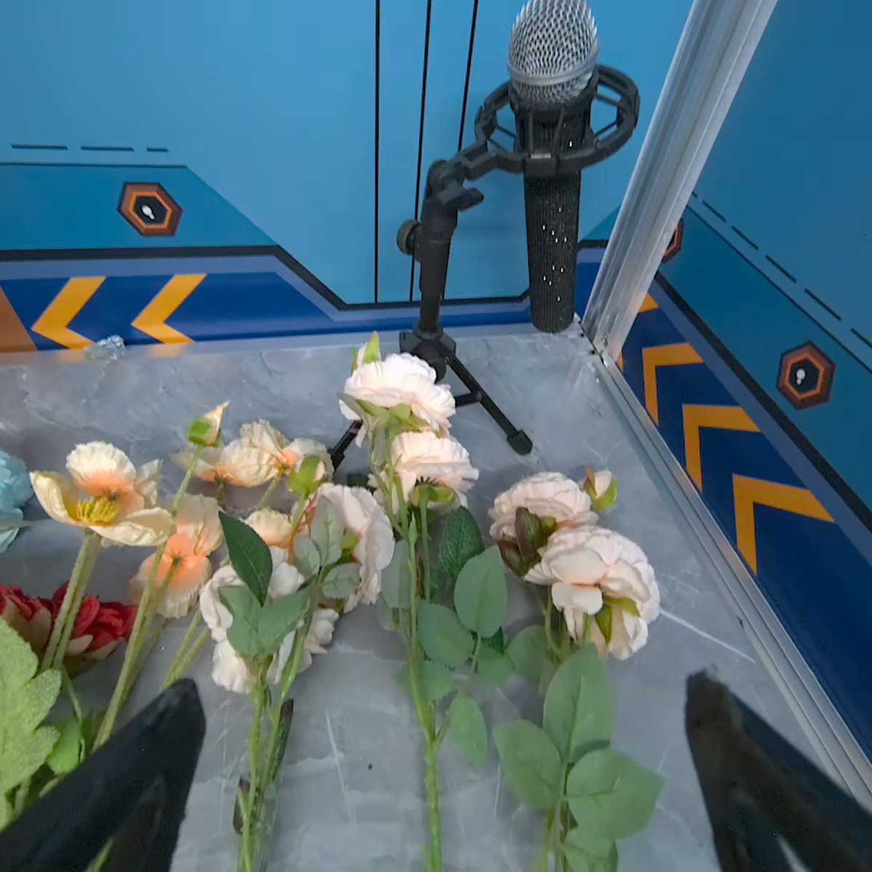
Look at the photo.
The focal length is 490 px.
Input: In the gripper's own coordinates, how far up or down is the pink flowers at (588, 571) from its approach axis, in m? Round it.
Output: It's 0.11 metres down in the gripper's frame.
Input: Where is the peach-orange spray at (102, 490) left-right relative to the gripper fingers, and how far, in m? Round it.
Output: My estimate is 0.20 metres left.
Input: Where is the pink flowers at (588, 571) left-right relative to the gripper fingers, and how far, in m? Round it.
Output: My estimate is 0.08 metres right.
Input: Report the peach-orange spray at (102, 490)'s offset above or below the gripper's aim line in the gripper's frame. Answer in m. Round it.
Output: Shift 0.07 metres down.
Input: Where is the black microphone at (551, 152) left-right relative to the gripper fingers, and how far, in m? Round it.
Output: My estimate is 0.06 metres right.
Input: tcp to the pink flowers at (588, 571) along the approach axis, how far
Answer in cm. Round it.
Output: Roughly 16 centimetres.
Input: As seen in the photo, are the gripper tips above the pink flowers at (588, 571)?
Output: No.
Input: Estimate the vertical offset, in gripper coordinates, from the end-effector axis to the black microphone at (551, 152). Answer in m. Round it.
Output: Shift 0.09 metres up.
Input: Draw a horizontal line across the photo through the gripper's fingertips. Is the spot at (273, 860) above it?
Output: No.
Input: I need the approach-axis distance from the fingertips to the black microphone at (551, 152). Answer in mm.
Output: Estimated 263 millimetres.
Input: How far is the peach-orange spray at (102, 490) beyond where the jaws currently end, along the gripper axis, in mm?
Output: About 167 millimetres, forward only.
